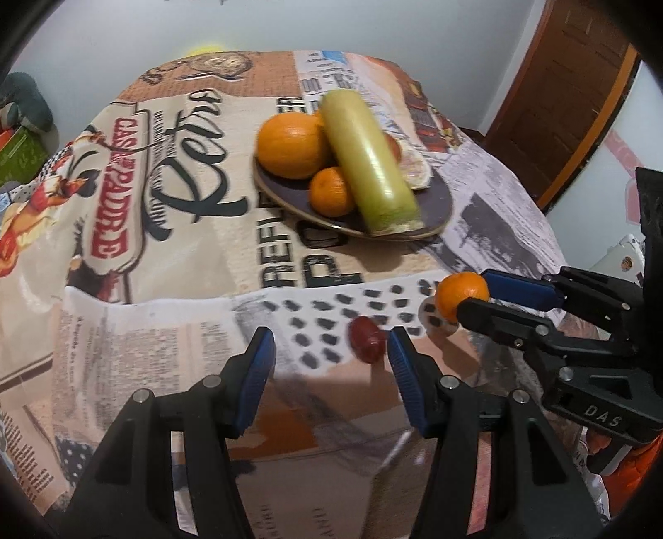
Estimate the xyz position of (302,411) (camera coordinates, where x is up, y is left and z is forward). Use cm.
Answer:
(-7.7, 1.6, 12.1)

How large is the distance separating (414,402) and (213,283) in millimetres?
138

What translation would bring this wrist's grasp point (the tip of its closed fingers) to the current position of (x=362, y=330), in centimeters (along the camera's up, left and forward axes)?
(-0.1, -1.7, 1.0)

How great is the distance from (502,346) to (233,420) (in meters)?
0.196

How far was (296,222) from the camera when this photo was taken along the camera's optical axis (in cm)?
19.2

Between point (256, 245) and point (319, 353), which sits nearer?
point (319, 353)

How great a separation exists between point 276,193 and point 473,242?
0.622ft

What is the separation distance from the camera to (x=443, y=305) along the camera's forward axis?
0.135 meters

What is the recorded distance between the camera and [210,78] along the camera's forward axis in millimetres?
299

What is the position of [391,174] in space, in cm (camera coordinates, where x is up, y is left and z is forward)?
(5.7, -3.7, 14.7)

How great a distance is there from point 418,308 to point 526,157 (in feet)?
6.946

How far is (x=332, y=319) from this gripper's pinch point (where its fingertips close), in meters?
0.025

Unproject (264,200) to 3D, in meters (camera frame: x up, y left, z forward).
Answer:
(0.055, 0.056, 0.200)

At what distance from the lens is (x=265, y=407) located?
0.118m

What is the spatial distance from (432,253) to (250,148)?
0.694ft

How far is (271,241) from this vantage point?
0.179 metres

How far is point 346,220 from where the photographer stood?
0.179 meters

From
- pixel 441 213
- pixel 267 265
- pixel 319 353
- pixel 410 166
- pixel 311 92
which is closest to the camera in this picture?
pixel 319 353

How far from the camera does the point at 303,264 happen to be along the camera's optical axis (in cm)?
17.4

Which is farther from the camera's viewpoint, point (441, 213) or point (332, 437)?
point (441, 213)

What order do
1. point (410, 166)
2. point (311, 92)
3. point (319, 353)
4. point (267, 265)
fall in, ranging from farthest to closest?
point (311, 92) → point (410, 166) → point (267, 265) → point (319, 353)

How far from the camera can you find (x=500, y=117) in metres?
1.480

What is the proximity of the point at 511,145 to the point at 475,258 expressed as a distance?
2.095m

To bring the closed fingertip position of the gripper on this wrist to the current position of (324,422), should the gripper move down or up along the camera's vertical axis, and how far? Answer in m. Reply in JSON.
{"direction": "down", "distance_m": 0.048}

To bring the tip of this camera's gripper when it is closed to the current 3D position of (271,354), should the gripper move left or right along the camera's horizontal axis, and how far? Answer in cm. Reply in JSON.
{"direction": "left", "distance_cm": 2.8}

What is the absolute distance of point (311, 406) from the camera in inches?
4.83

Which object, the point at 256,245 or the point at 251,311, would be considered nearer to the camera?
the point at 251,311
